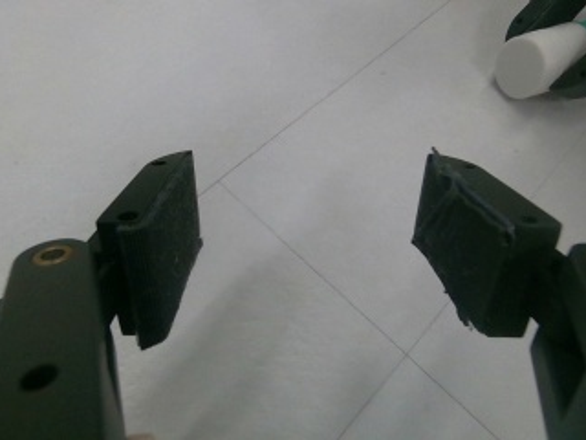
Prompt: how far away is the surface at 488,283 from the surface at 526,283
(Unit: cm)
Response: 0.7 cm

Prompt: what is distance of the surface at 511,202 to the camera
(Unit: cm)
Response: 8.1 cm

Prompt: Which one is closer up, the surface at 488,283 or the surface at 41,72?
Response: The surface at 488,283

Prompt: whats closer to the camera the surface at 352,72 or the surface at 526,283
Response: The surface at 526,283

